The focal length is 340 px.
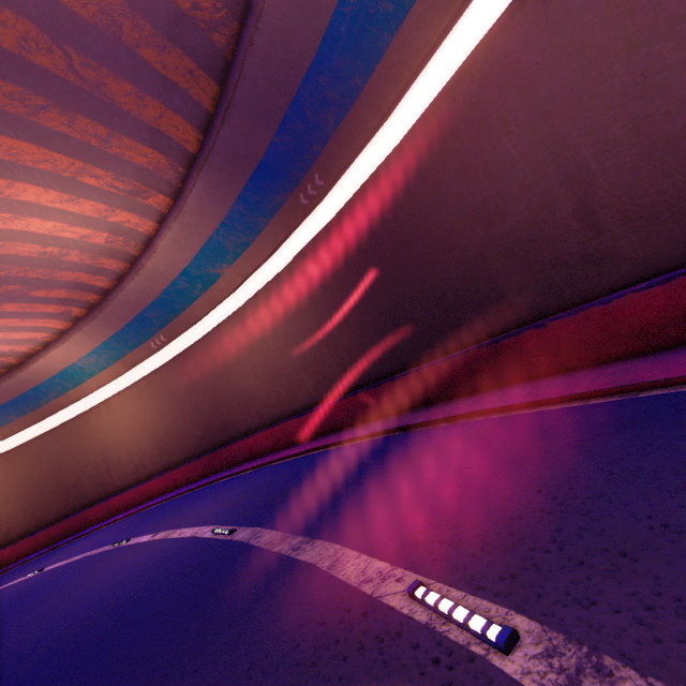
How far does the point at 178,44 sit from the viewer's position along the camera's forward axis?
8.96 meters

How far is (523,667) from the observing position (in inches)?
93.8

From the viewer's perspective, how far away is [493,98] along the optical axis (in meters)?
7.88

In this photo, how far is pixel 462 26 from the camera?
8.08 metres

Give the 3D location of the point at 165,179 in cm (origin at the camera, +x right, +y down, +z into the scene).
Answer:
(-669, -617, 1294)

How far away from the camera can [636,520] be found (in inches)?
124

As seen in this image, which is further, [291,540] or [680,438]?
[291,540]

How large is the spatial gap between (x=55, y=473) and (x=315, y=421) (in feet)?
74.0

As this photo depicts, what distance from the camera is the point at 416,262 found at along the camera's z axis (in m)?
10.9

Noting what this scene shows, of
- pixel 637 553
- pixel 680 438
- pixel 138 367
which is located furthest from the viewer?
pixel 138 367

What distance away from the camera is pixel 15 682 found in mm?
5871

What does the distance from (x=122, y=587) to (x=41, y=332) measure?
59.1 ft

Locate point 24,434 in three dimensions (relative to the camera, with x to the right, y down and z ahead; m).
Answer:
(-23.79, 6.84, 25.59)

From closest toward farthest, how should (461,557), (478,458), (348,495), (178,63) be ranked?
(461,557) → (478,458) → (348,495) → (178,63)

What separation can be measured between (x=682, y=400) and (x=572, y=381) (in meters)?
2.41

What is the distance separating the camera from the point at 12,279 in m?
14.8

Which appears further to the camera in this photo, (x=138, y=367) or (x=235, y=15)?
(x=138, y=367)

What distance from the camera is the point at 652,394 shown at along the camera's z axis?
17.4 feet

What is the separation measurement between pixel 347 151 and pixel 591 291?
810 centimetres

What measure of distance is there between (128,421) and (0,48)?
2115cm

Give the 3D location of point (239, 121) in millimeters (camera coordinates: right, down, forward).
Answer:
(-3263, -6982, 10820)

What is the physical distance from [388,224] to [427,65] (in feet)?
13.5

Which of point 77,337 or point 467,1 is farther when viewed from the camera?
point 77,337
